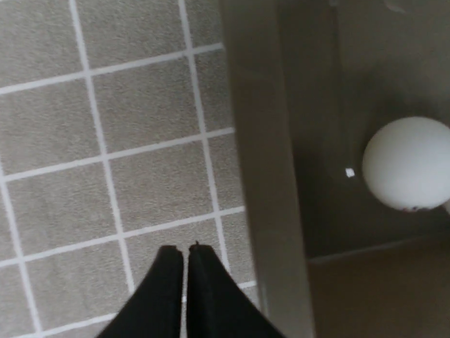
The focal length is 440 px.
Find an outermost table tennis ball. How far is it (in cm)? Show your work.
Position in the image: (414, 162)
Edges: (414, 117), (414, 210)
Apparent size = 210 - 117 = 93 px
True size ≈ 4.0 cm
Depth = focal length × true size / apparent size = 440 × 4.0 / 93 = 18.9 cm
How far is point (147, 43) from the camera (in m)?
0.199
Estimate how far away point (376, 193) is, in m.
0.194
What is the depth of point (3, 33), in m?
0.195
